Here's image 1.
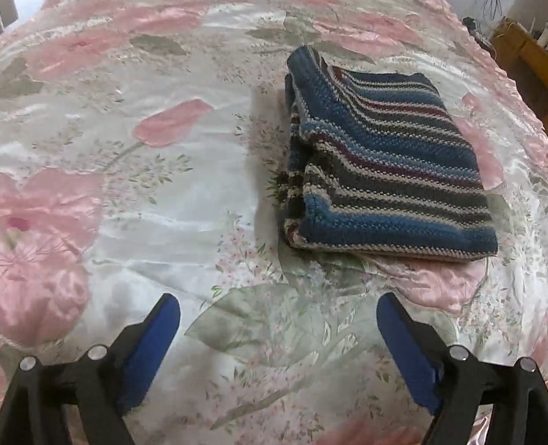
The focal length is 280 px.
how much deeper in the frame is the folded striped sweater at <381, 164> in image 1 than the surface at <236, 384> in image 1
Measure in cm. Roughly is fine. 7 centimetres
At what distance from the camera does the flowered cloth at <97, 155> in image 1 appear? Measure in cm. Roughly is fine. 25 centimetres
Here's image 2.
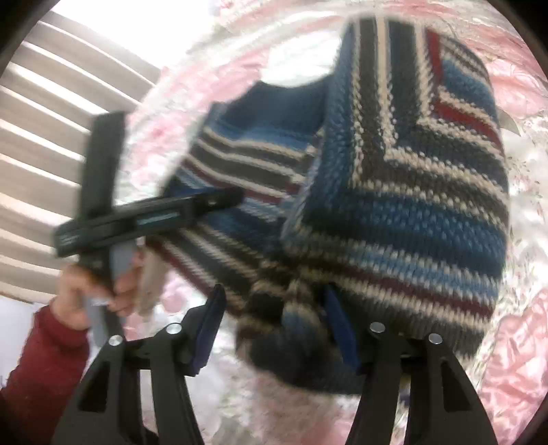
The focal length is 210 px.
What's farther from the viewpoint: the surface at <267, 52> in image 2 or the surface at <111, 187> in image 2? The surface at <267, 52> in image 2
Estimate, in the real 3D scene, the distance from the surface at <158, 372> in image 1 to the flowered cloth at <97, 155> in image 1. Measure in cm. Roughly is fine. 22 centimetres
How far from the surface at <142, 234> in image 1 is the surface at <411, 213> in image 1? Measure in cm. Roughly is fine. 25 centimetres
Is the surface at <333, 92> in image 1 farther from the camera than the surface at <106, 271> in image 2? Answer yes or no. Yes
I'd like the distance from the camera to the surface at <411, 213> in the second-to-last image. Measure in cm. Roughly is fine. 25 centimetres
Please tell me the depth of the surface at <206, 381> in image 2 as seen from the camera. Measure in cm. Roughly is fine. 17 centimetres
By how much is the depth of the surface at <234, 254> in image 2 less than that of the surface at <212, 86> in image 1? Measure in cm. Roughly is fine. 15 centimetres
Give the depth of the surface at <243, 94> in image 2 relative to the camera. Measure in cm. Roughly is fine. 26 centimetres
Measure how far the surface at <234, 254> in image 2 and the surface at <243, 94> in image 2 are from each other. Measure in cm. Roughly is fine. 23 centimetres
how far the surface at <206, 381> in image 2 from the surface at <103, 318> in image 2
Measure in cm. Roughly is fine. 12 centimetres
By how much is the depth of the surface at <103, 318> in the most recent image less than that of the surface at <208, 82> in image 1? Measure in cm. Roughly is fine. 20 centimetres
